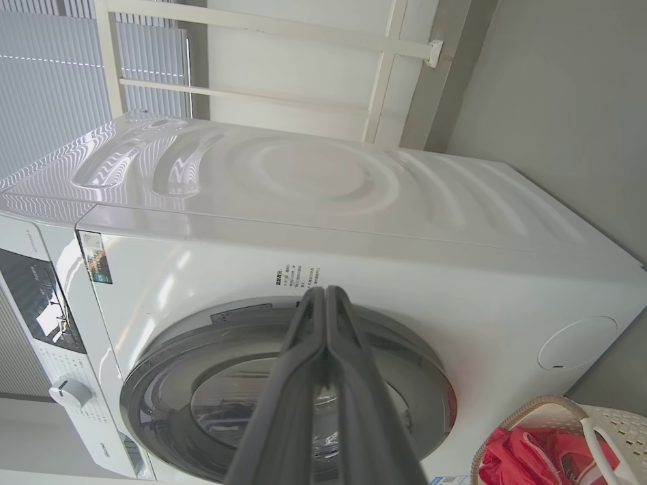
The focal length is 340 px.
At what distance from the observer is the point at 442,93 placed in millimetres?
1051

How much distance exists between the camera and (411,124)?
1252 mm

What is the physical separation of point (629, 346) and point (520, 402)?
0.17m

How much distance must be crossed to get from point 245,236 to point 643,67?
622 millimetres

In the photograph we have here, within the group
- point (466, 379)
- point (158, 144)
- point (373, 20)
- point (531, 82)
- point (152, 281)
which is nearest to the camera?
point (152, 281)

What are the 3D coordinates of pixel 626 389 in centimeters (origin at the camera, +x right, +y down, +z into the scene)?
(42.9, 20.7, 45.1)

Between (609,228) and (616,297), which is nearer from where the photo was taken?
(616,297)

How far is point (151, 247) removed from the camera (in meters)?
0.34

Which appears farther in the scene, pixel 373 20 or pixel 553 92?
pixel 373 20

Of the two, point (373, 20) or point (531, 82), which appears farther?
point (373, 20)

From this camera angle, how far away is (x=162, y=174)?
0.48 m

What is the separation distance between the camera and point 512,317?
41.7cm

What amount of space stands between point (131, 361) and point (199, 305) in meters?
0.14

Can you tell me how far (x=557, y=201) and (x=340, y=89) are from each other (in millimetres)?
845

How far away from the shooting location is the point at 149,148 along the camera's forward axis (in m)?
0.56

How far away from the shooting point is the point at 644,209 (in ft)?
1.55

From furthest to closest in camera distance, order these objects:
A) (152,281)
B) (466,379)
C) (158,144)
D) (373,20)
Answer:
(373,20)
(158,144)
(466,379)
(152,281)

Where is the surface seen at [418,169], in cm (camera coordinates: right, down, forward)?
(19.1, -14.7, 70.2)

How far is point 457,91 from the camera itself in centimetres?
104.5

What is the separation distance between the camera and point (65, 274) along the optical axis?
0.36 metres

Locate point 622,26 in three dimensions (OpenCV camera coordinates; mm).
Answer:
(470, -340, 536)

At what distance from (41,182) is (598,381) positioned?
32.68 inches

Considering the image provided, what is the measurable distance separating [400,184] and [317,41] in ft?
2.66
